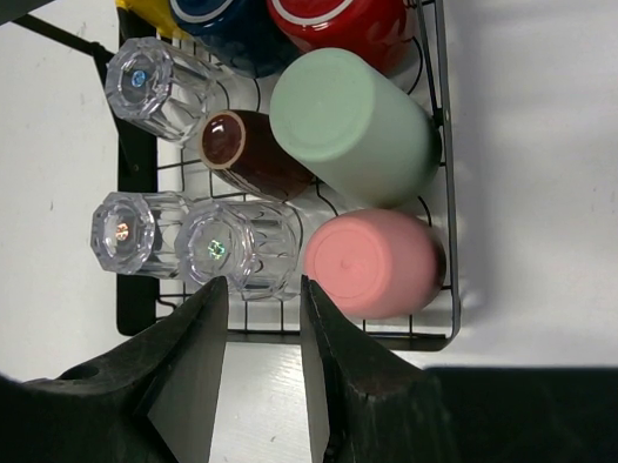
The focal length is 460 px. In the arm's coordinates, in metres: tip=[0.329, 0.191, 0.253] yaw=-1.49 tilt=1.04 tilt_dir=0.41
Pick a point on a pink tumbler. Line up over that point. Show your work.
Pink tumbler: pixel (377, 261)
Where the gripper would land: (370, 283)
Error right in the picture ≈ 0.004 m
Error up in the picture ≈ 0.012 m
Picture right, in the arm's axes = (cos(yaw), sin(yaw)) = (cos(-1.49), sin(-1.49)) = (0.081, -0.997)
Picture up, in the arm's axes = (-sin(yaw), cos(yaw)) = (0.997, 0.081)
Move = error right × picture right + error up × picture up = 0.004 × (0.081, -0.997) + 0.012 × (0.997, 0.081) = (0.012, -0.003) m
Target = tip + move = (0.329, 0.191) + (0.012, -0.003) = (0.341, 0.188) m
Distance to move = √(0.012² + (-0.003)²) = 0.012 m
Already lined up (within 0.02 m)? 0.012 < 0.02, so yes
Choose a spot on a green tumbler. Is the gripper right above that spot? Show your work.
Green tumbler: pixel (341, 118)
Where the gripper would land: (370, 283)
Error right in the picture ≈ -0.006 m
Error up in the picture ≈ 0.084 m
Picture right, in the arm's axes = (cos(yaw), sin(yaw)) = (cos(-1.49), sin(-1.49)) = (0.081, -0.997)
Picture up, in the arm's axes = (-sin(yaw), cos(yaw)) = (0.997, 0.081)
Move = error right × picture right + error up × picture up = -0.006 × (0.081, -0.997) + 0.084 × (0.997, 0.081) = (0.083, 0.013) m
Target = tip + move = (0.329, 0.191) + (0.083, 0.013) = (0.412, 0.204) m
Distance to move = √(0.083² + 0.013²) = 0.084 m
Lined up (within 0.02 m)? 0.084 ≥ 0.02, so no
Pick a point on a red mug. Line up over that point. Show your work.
Red mug: pixel (346, 0)
Where the gripper would land: (370, 283)
Error right in the picture ≈ -0.018 m
Error up in the picture ≈ 0.172 m
Picture right, in the arm's axes = (cos(yaw), sin(yaw)) = (cos(-1.49), sin(-1.49)) = (0.081, -0.997)
Picture up, in the arm's axes = (-sin(yaw), cos(yaw)) = (0.997, 0.081)
Move = error right × picture right + error up × picture up = -0.018 × (0.081, -0.997) + 0.172 × (0.997, 0.081) = (0.170, 0.032) m
Target = tip + move = (0.329, 0.191) + (0.170, 0.032) = (0.499, 0.223) m
Distance to move = √(0.170² + 0.032²) = 0.173 m
Already lined up (within 0.02 m)? 0.173 ≥ 0.02, so no
